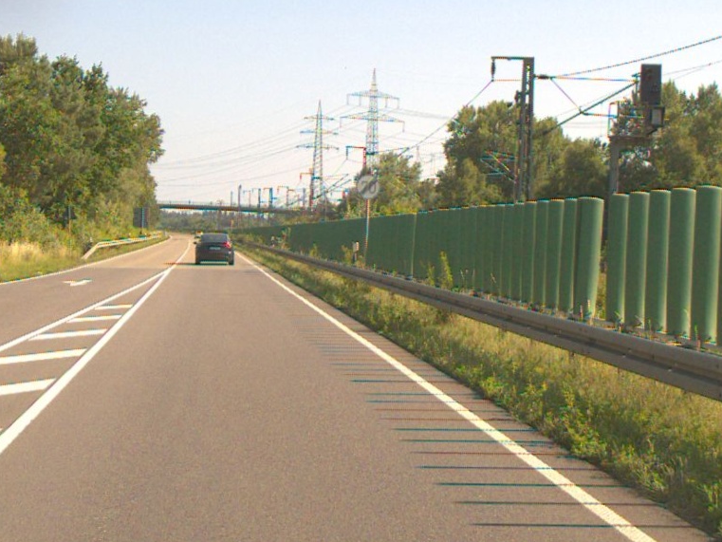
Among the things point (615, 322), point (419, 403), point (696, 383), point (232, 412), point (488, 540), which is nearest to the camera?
point (488, 540)

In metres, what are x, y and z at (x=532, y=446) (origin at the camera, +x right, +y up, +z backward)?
(1.23, -1.21, -11.24)

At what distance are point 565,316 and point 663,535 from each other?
8.79 meters

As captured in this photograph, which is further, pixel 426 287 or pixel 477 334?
pixel 426 287

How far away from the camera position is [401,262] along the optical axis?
31.6 metres

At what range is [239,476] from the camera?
9482 mm

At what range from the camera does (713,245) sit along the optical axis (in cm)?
1254

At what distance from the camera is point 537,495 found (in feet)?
30.4

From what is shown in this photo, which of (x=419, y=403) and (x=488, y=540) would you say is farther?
(x=419, y=403)

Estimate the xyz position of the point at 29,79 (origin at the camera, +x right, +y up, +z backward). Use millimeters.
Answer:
(-16655, 9186, -75874)

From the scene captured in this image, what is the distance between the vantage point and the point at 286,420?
40.7 feet

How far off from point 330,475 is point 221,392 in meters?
4.98

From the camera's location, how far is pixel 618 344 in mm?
14092

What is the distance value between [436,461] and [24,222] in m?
65.2

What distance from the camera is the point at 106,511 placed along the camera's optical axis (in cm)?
829

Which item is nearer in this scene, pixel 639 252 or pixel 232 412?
pixel 232 412

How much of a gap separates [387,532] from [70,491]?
209cm

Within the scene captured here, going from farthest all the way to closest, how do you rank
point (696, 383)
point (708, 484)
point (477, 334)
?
point (477, 334)
point (696, 383)
point (708, 484)

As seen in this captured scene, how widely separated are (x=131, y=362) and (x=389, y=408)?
5204mm

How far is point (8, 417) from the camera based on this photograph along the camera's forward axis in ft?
40.7

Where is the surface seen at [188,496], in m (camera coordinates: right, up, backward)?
(-1.00, -1.25, -8.85)

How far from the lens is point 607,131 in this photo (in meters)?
49.6

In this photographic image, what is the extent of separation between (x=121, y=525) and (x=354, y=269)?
31.1m
